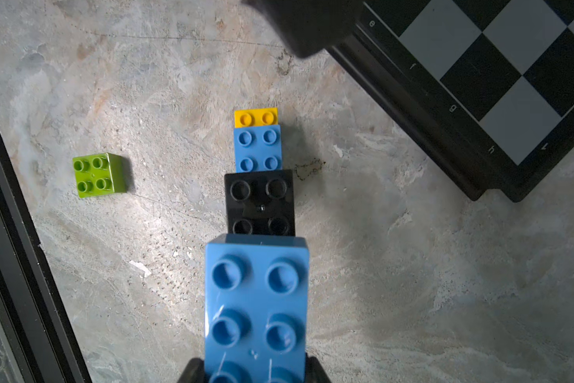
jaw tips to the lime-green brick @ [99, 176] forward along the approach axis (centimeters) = 15.4
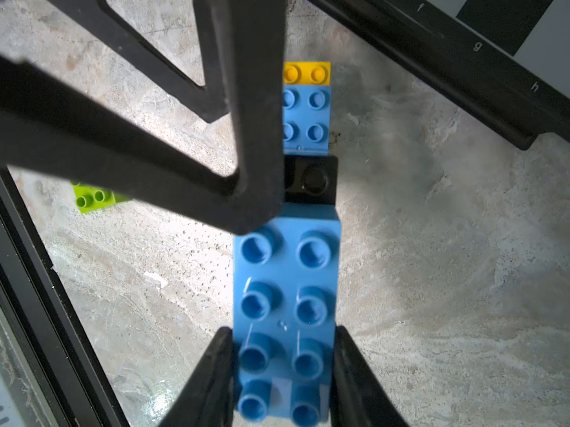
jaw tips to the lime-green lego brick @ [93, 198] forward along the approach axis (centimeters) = 12.2
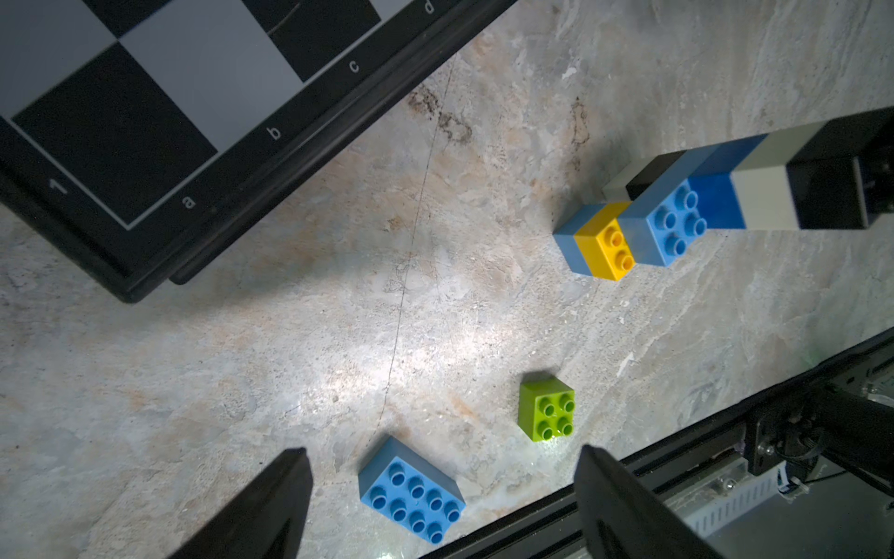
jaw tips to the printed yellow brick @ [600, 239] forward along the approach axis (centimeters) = 10.8
